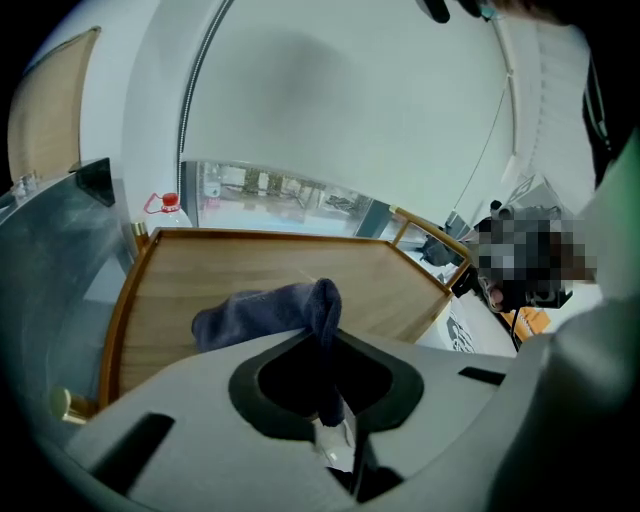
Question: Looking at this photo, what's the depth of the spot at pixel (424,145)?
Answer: 52.6 cm, roughly.

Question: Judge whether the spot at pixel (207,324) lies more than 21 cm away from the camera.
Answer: no

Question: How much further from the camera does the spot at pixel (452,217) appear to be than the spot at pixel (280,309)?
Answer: Roughly 101.4 cm.

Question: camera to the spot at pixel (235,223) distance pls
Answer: Somewhere near 76.9 cm.

